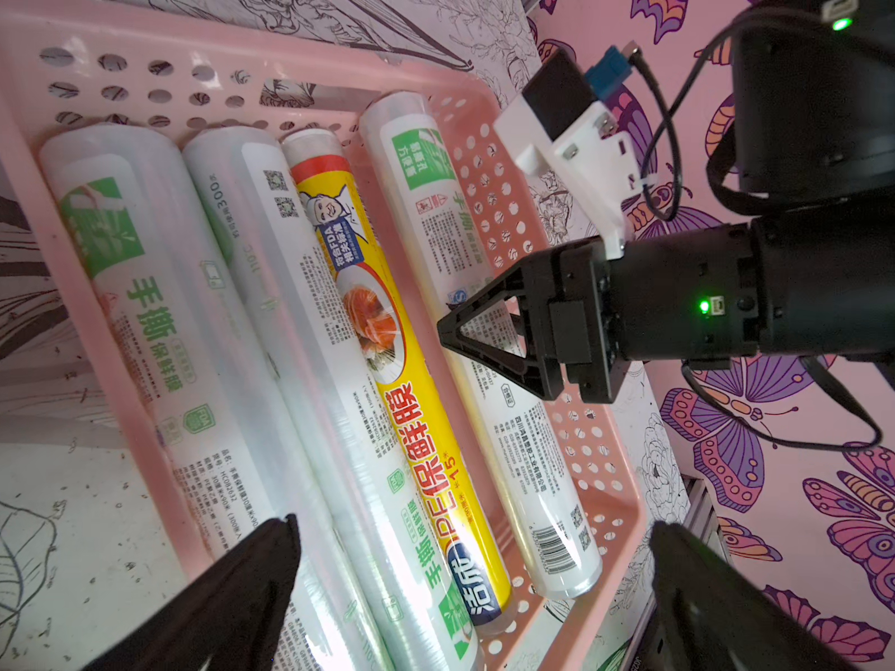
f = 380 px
- fingertip plane to the pink basket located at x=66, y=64: 9.4 cm
- horizontal and vertical TCP correction for the pink basket: 14.3 cm to the left; 10.7 cm up
